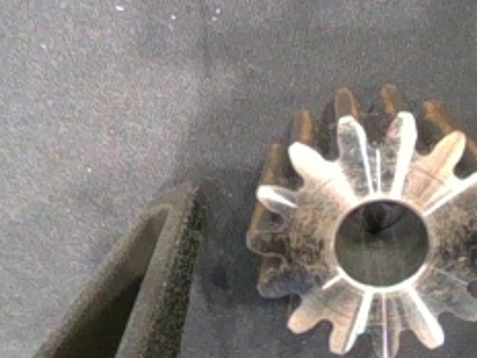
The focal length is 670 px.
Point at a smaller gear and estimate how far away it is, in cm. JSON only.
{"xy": [375, 225], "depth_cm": 11.8}
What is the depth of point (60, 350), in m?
0.086
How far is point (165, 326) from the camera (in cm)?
9.5
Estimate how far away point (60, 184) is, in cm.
12.8
